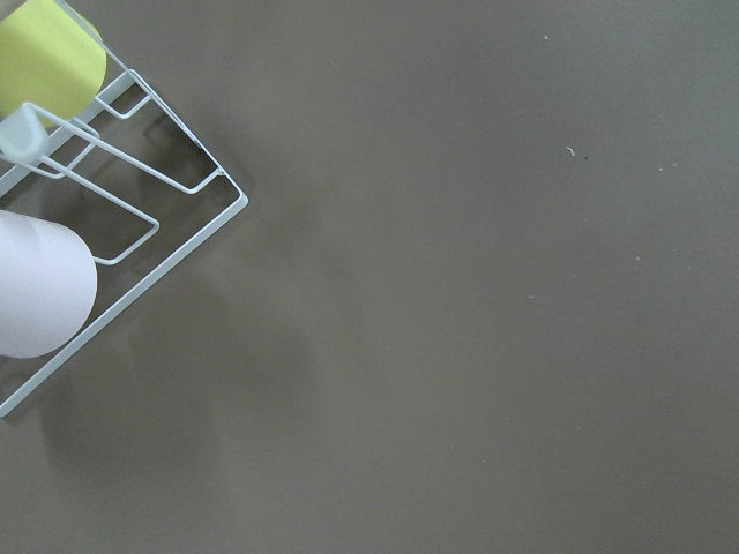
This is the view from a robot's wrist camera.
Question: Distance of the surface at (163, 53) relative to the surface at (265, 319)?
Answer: The surface at (163, 53) lies at a distance from the surface at (265, 319) of about 221 mm.

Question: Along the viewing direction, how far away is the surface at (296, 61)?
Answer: The estimated depth of the surface at (296, 61) from the camera is 402 mm.

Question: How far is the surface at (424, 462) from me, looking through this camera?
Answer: From where the picture was taken, the surface at (424, 462) is about 356 mm away.

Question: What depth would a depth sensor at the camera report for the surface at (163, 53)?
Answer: Measured from the camera, the surface at (163, 53) is 412 mm away.

